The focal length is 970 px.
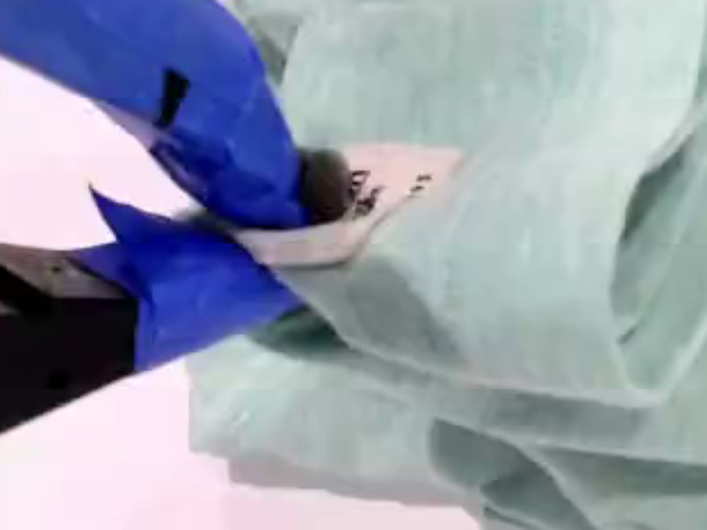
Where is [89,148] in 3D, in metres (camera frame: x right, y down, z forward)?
(-0.065, -0.032, 0.248)

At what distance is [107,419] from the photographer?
0.220 meters

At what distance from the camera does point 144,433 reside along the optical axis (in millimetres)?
212

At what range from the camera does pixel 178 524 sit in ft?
0.653

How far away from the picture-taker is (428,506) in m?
0.162

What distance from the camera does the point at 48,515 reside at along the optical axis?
0.744 ft

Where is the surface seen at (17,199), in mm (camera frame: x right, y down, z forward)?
(-89, -19, 266)

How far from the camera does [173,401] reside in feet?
0.678

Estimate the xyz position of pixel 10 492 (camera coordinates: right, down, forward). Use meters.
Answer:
(-0.082, 0.060, 0.237)

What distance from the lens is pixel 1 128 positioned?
278 millimetres

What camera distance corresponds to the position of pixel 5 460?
24.1 centimetres

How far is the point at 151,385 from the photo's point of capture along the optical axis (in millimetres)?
213
